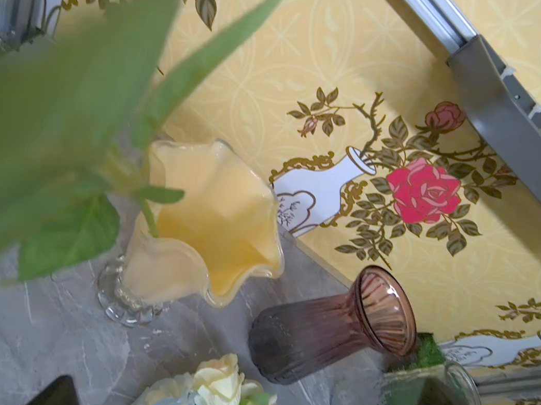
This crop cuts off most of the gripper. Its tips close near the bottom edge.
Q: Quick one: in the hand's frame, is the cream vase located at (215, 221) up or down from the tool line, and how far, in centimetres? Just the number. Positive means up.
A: -10
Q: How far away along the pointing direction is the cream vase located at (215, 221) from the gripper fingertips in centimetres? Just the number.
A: 26
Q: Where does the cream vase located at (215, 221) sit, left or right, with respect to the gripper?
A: left
